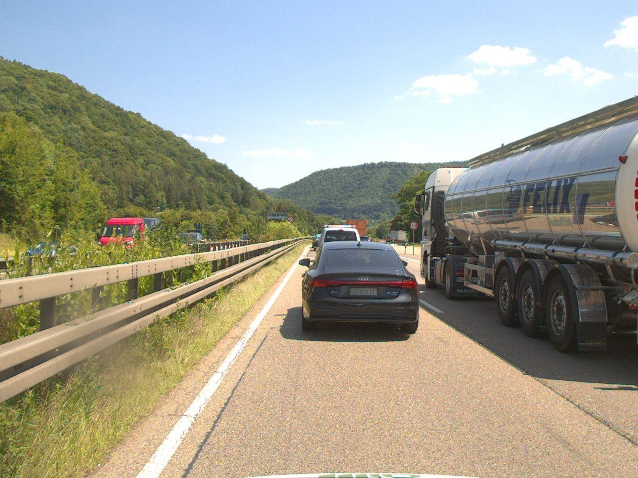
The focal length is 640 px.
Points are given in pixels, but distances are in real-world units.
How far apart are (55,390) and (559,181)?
7.36 meters

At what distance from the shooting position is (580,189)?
339 inches

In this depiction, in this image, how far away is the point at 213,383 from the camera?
22.0 ft

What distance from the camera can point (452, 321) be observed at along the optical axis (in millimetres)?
11777

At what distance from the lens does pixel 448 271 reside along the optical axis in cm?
1566

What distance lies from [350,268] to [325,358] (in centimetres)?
164

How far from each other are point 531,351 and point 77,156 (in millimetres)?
70761

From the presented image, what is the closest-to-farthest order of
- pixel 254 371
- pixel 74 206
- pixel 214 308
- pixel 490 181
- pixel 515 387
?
pixel 515 387, pixel 254 371, pixel 214 308, pixel 490 181, pixel 74 206

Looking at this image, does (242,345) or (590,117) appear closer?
(242,345)

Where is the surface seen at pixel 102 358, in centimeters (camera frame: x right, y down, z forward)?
(-181, 96, 544)

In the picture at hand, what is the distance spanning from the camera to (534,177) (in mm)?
10655

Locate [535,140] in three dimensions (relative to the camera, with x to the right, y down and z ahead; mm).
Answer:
(4174, -1809, 12288)

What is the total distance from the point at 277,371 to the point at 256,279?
38.8 ft

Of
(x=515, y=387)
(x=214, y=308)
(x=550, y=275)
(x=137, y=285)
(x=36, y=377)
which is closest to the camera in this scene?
(x=36, y=377)

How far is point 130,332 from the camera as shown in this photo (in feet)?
22.3

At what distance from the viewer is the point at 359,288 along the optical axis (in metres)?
9.33

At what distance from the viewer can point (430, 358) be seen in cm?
816

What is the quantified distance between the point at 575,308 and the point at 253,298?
8.05 m

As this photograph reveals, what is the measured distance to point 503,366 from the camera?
7.65 meters

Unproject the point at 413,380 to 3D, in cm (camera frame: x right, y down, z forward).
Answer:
(100, 144, 685)

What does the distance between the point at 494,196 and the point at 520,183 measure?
1628 millimetres

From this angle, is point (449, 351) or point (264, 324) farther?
point (264, 324)

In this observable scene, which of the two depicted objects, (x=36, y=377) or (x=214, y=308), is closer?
(x=36, y=377)
